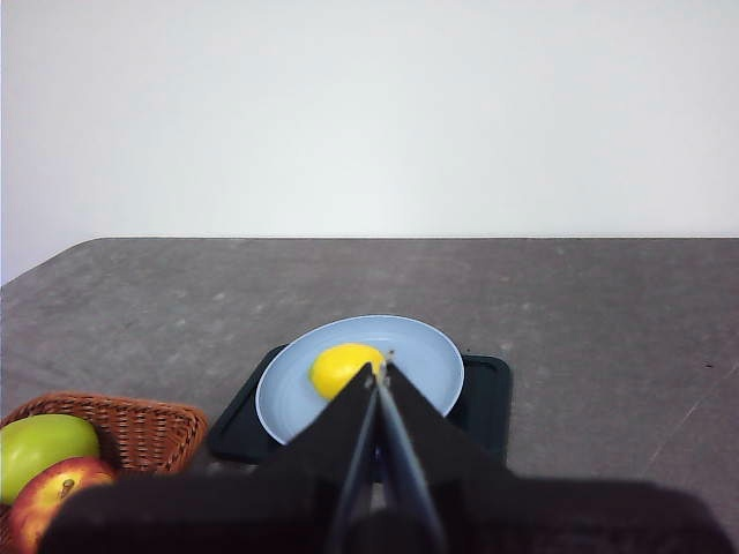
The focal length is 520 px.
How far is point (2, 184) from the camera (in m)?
1.029
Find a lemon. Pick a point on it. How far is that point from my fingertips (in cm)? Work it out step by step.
Where the fingertips would meet: at (382, 400), depth ≈ 12.3 cm
Lemon: at (340, 362), depth ≈ 46.7 cm
Forward = object depth − fingertip depth = 46.7 − 12.3 = 34.4 cm
Right of the fingertips ≈ -3.6 cm
Down from the fingertips ≈ 4.9 cm
Distance = √(forward² + right² + down²) = √(34.4² + (-3.6)² + 4.9²) = 34.9 cm
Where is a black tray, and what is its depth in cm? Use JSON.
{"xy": [237, 438], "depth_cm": 48.0}
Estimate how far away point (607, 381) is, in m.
0.489
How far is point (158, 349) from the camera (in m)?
0.642
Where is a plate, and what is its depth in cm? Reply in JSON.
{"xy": [289, 401], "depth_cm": 50.4}
